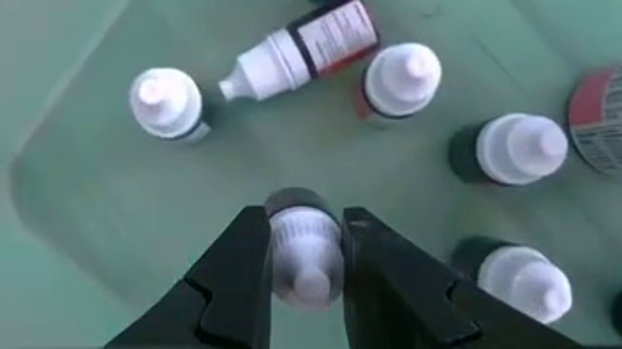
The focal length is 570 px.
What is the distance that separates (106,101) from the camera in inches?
7.02

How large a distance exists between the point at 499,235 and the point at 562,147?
0.049 m

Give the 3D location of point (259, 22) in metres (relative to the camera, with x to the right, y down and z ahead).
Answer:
(-0.017, -0.050, 0.182)

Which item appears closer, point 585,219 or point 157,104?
point 157,104

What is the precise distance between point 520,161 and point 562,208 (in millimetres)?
53

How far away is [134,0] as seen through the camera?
0.179 metres

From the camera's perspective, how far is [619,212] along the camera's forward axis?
0.188m

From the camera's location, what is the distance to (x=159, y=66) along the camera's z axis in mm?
180

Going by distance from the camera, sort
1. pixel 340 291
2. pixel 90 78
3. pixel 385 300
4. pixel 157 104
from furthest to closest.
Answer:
pixel 90 78 > pixel 157 104 > pixel 340 291 > pixel 385 300

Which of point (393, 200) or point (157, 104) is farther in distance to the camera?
point (393, 200)

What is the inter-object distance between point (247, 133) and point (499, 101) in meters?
0.080

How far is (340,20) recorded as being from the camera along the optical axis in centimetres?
16.5

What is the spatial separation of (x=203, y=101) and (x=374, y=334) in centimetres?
11.7

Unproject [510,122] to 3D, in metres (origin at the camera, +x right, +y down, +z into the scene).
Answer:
(0.050, -0.013, 0.150)

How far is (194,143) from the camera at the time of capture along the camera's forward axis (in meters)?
0.180

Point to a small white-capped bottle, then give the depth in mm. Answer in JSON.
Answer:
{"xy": [300, 245], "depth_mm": 97}

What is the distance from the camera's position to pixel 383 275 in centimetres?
7.8

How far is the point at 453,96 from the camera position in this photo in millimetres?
186
